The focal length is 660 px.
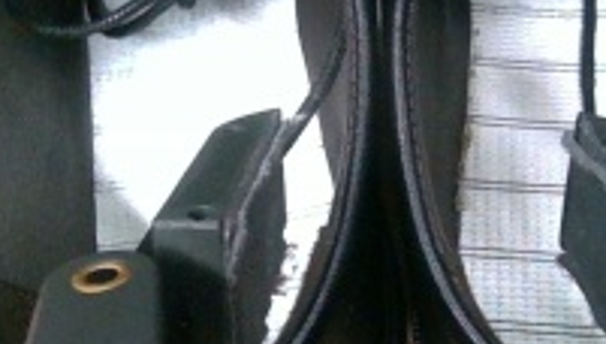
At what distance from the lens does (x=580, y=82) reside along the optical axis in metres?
0.173

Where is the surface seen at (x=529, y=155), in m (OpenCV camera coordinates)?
(0.062, -0.005, 0.175)

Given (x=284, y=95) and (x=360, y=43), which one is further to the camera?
(x=284, y=95)

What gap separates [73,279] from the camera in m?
0.070

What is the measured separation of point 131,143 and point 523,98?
111 mm

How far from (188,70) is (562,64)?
0.348 feet

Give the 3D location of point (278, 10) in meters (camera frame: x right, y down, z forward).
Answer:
(-0.007, -0.047, 0.191)

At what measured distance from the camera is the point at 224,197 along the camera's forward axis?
0.254 ft

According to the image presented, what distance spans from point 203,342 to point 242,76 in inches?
4.90

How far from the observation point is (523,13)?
0.179 meters

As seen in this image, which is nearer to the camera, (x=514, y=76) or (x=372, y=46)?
(x=372, y=46)

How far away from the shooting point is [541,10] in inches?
6.99

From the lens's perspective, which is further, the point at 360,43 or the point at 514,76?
the point at 514,76

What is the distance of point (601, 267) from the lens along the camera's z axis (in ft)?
0.295

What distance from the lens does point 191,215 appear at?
7.5cm

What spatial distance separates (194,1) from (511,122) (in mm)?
92

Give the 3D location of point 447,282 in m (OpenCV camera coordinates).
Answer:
(0.022, 0.017, 0.098)

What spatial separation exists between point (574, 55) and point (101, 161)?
0.136 metres

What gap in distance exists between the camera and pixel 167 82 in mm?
192

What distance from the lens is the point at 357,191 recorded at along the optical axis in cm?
10.9

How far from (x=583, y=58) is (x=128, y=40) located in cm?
12.9
